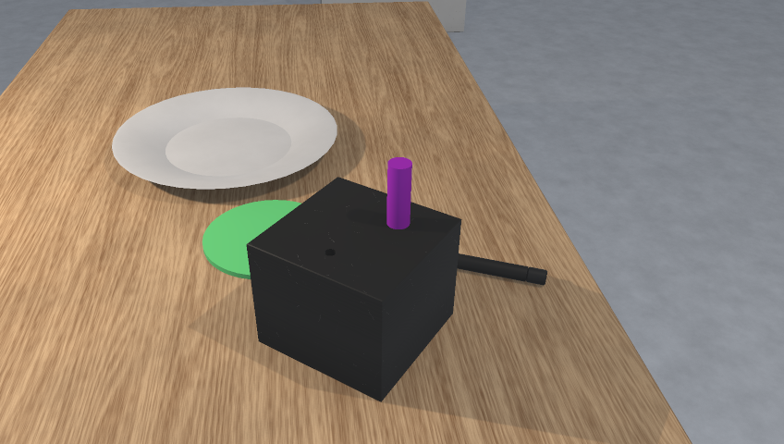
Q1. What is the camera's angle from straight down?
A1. 56°

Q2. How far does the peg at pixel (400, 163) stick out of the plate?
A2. 1.6 in

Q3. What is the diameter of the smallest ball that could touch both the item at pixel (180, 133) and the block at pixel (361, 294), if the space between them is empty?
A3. 4.3 in

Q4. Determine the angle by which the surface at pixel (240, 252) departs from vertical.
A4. 90°

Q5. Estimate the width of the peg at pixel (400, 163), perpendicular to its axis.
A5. 0.5 in

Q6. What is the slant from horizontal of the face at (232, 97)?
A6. 17°

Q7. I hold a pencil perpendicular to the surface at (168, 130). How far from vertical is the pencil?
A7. 22°

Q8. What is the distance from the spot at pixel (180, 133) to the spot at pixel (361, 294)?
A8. 14.5 in

